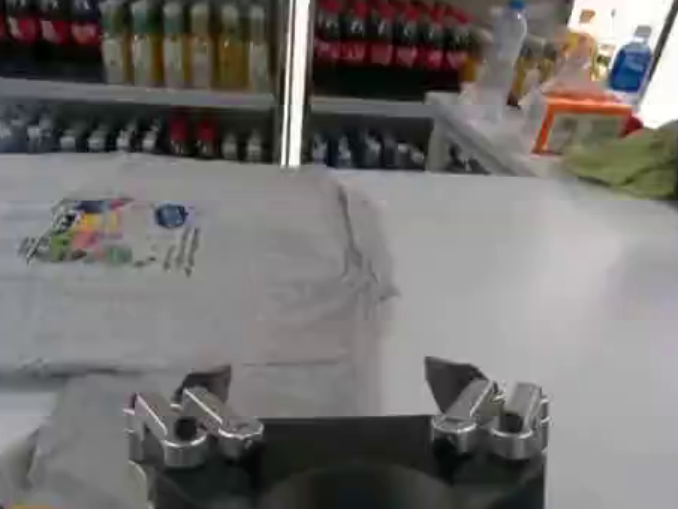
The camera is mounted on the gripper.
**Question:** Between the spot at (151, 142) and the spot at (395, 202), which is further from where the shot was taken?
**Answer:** spot at (151, 142)

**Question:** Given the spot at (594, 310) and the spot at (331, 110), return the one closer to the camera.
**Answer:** spot at (594, 310)

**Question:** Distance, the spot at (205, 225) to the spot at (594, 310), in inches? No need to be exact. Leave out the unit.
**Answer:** 14

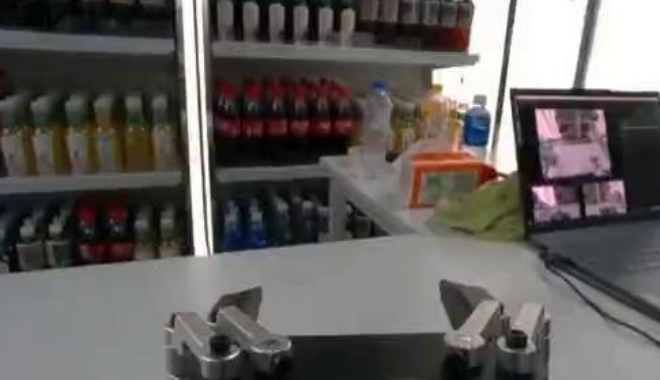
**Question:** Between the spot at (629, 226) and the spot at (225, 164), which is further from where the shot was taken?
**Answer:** spot at (225, 164)

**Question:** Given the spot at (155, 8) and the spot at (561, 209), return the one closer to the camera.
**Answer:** spot at (561, 209)

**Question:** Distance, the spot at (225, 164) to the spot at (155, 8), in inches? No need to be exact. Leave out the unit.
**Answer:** 18

